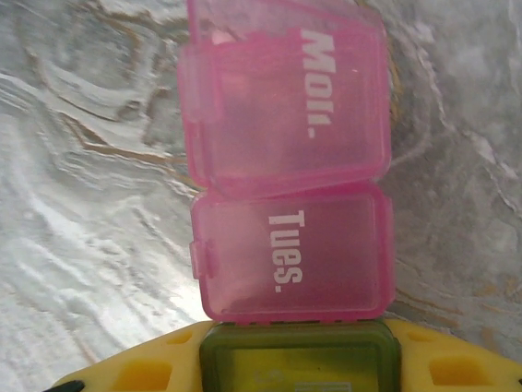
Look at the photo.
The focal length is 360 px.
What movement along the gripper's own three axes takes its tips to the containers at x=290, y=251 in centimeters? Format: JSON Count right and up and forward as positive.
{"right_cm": -0.2, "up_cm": 3.4, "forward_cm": -0.9}
